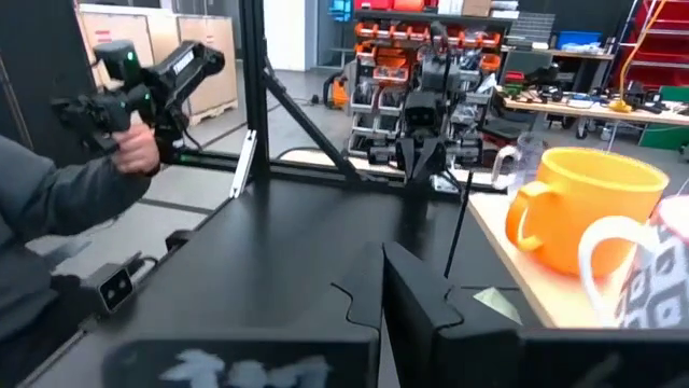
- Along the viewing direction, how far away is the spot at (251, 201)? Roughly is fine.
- 71 cm
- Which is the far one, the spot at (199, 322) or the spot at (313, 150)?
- The spot at (313, 150)
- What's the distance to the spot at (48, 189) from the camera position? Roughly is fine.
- 65 cm
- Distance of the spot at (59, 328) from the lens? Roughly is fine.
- 67 cm
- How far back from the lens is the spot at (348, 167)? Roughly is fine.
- 78 cm
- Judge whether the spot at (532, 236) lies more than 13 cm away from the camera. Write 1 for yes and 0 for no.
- 1
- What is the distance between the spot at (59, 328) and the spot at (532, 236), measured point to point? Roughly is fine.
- 84 cm
